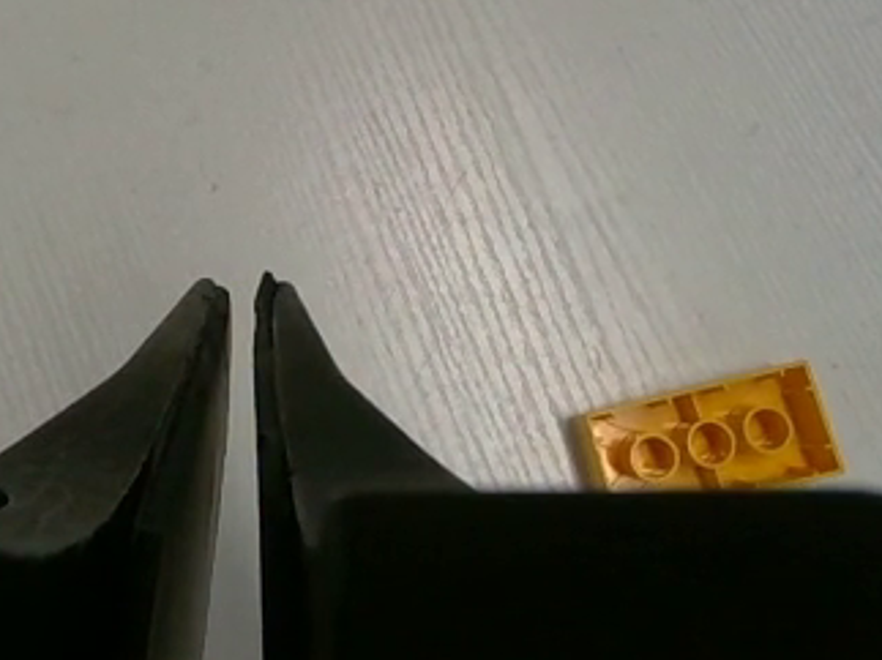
Prompt: If the hand keeps moving straight where it points, how far until the fingertips are level with the orange lego at (744, 432)?
1) 16.3cm 2) 5.2cm 3) 28.8cm 4) 9.3cm
Response: 2

Prompt: State the lateral offset of the orange lego at (744, 432) with respect to the gripper tips.
1) left 13.2cm 2) right 13.2cm
Response: 2

